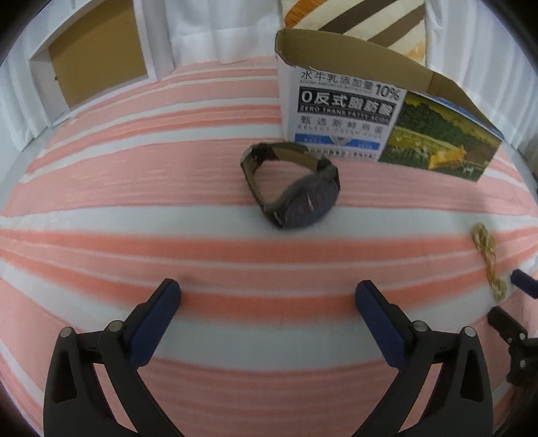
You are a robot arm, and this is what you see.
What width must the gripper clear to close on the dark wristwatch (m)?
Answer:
About 0.052 metres
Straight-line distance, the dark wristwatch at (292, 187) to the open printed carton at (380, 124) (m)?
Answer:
About 0.101 metres
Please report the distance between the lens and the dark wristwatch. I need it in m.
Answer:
About 0.106 metres
